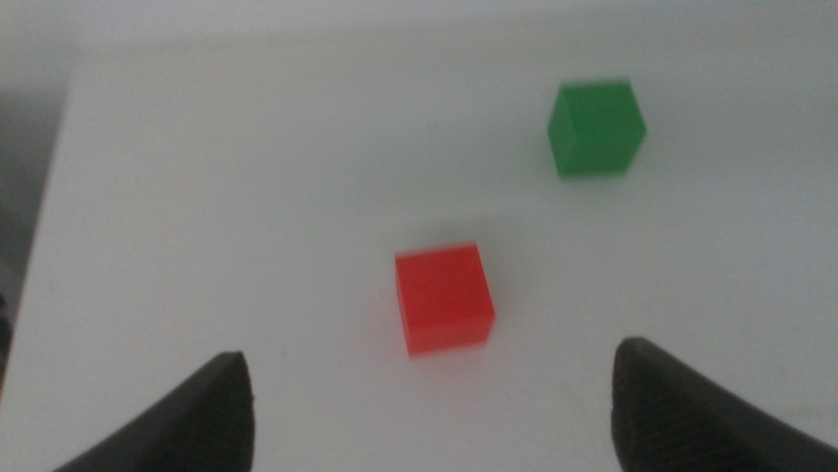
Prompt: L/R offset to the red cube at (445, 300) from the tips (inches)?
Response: right 0.4 in

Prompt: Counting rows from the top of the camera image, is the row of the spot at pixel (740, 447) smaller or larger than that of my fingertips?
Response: larger

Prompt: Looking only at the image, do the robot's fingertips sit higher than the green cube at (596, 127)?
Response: no

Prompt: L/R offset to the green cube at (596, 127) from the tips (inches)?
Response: right 4.6 in

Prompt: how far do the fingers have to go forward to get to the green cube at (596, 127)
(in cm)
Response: 30.4 cm

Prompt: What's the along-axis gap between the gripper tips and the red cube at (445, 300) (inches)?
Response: 7.7 in

